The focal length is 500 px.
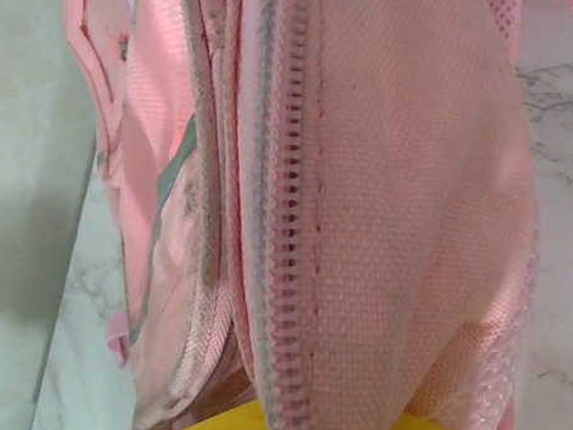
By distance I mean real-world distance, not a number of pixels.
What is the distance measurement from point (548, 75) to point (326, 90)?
176mm

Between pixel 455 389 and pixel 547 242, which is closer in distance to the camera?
pixel 455 389

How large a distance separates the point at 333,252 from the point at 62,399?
1.660ft

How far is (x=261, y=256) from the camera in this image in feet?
0.203

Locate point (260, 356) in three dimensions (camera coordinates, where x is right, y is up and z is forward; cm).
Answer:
(-0.3, -1.7, 6.1)

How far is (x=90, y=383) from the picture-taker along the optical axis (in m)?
0.449

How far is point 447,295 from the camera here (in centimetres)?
7.9

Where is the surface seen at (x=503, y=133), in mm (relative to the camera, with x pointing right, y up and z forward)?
(40, 15, 89)

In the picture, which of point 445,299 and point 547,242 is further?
point 547,242

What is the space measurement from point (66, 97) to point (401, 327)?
58.0 cm

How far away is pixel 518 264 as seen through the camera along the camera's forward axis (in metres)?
0.088

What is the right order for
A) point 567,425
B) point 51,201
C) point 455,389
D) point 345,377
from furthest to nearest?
point 51,201 → point 567,425 → point 455,389 → point 345,377

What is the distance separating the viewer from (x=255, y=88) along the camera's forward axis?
63mm

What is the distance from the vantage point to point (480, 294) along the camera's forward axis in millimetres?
84

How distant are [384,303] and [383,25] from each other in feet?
0.133

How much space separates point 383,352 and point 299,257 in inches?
0.68

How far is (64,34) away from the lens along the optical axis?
1.819 feet

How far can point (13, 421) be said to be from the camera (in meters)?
0.584

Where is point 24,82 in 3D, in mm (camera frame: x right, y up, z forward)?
(-274, 138, 536)

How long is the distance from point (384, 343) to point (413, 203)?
2.1 centimetres

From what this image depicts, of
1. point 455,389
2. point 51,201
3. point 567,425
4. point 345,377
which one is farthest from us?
point 51,201

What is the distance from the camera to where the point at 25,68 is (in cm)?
53.5

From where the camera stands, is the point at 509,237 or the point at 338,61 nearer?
the point at 338,61
